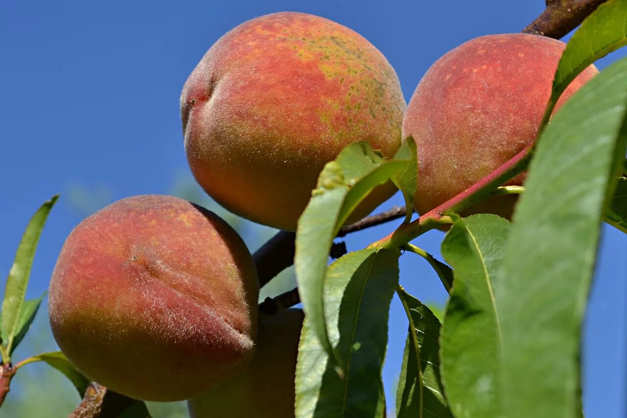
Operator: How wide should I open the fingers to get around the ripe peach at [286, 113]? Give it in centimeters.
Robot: 8.0
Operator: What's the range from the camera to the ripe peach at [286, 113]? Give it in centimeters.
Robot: 35.1
